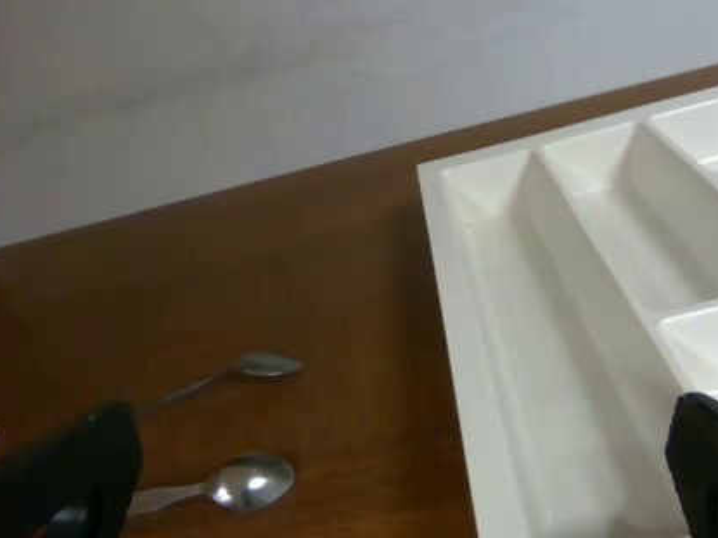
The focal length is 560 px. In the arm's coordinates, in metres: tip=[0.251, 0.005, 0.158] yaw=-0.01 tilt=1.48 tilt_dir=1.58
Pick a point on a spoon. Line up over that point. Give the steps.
Spoon: pixel (251, 483)
Going straight down, the gripper lands: below the picture
Offset right in the picture ~ -0.119 m
Offset up in the picture ~ 0.109 m
Picture right, in the arm's axes = (cos(yaw), sin(yaw)) = (cos(-0.01), sin(-0.01)) = (1.000, -0.010)
Picture up, in the arm's axes = (-sin(yaw), cos(yaw)) = (0.010, 1.000)
Move = offset right * picture right + offset up * picture up = -0.119 * (1.000, -0.010) + 0.109 * (0.010, 1.000) = (-0.118, 0.110) m
New position = tip + move = (0.251, 0.005) + (-0.118, 0.110) = (0.133, 0.115) m
Distance to move = sqrt((-0.118)**2 + 0.110**2) = 0.161 m
Lined up to begin with (within 0.02 m)? 0.161 >= 0.02, so no
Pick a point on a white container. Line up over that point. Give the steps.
White container: pixel (651, 272)
Going straight down, the gripper lands: below the picture
Offset right in the picture ~ 0.118 m
Offset up in the picture ~ 0.227 m
Picture right, in the arm's axes = (cos(yaw), sin(yaw)) = (cos(-0.01), sin(-0.01)) = (1.000, -0.010)
Picture up, in the arm's axes = (-sin(yaw), cos(yaw)) = (0.010, 1.000)
Move = offset right * picture right + offset up * picture up = 0.118 * (1.000, -0.010) + 0.227 * (0.010, 1.000) = (0.120, 0.226) m
New position = tip + move = (0.251, 0.005) + (0.120, 0.226) = (0.371, 0.231) m
Distance to move = sqrt(0.120**2 + 0.226**2) = 0.256 m
Lined up to begin with (within 0.02 m)? 0.256 >= 0.02, so no
